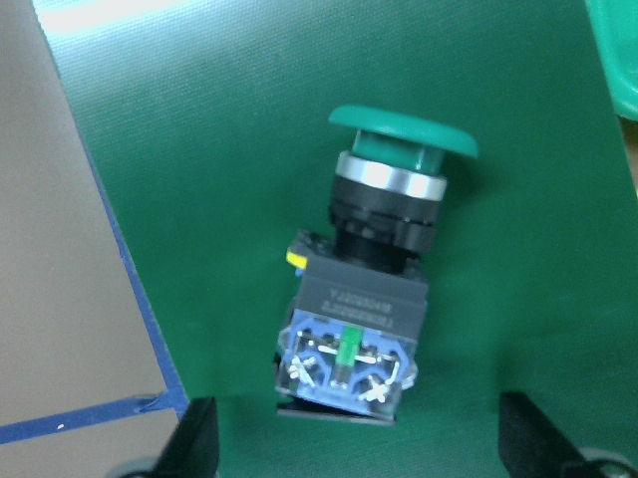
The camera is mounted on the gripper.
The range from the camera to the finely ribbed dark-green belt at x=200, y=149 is 0.14 m.
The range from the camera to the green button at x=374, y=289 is 0.11 m.
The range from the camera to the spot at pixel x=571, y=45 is 0.13 m.
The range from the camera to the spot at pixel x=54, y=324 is 0.23 m.
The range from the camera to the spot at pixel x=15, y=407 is 0.24 m.
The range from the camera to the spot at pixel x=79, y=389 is 0.23 m.
